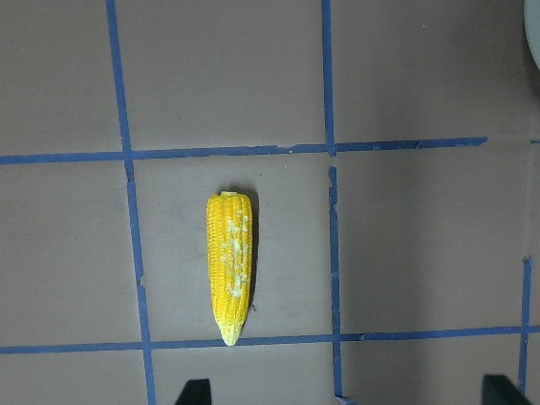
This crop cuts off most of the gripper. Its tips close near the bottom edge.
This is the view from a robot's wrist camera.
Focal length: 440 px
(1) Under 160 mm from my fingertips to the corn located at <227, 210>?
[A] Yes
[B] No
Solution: [B]
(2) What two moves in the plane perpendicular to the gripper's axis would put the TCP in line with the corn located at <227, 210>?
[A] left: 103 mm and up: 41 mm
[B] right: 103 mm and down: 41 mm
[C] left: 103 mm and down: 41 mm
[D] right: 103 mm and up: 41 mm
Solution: [A]
